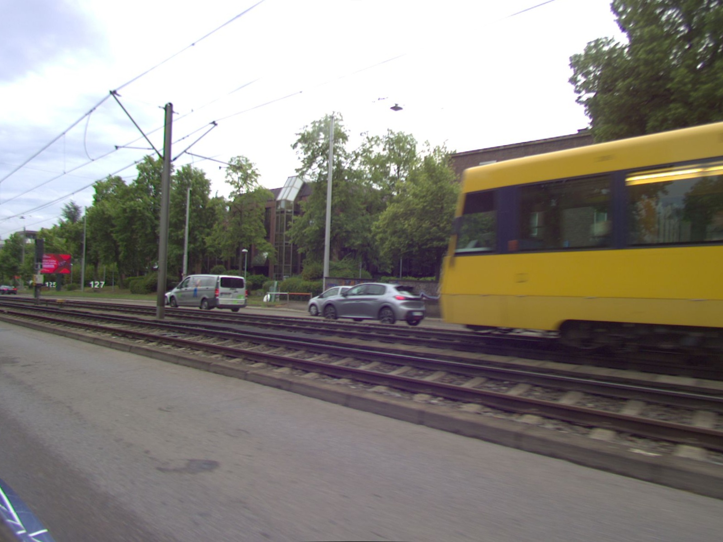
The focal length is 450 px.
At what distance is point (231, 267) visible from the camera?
5415 cm

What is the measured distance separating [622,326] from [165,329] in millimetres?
11750

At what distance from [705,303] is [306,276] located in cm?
3568

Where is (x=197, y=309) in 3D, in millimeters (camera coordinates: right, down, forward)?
(-8223, 1847, 22458)

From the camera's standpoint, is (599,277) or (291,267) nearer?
(599,277)

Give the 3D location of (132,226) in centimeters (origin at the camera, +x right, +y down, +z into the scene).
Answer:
(-2685, -512, 5247)

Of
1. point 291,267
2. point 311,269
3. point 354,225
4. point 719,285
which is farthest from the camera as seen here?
point 291,267

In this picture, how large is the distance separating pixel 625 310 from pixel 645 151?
7.66 feet

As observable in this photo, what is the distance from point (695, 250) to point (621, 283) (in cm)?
101

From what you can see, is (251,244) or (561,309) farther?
(251,244)

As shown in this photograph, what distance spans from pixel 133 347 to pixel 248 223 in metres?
33.1

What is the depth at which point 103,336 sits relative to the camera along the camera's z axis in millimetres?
12241

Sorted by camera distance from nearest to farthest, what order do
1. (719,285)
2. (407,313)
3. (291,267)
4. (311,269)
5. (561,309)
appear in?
(719,285)
(561,309)
(407,313)
(311,269)
(291,267)

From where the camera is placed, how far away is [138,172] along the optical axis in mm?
51707

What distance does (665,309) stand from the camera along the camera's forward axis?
6477 millimetres

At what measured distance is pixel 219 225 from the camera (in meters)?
41.7

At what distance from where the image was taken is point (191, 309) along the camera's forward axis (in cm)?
2287

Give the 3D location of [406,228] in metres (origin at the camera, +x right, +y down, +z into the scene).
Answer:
(2.28, -2.15, 23.43)

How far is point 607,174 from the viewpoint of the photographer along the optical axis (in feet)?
23.3

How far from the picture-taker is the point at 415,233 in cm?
2272

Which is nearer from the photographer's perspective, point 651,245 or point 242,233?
point 651,245

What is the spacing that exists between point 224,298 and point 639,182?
17237 mm

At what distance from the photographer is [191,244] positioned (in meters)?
46.4
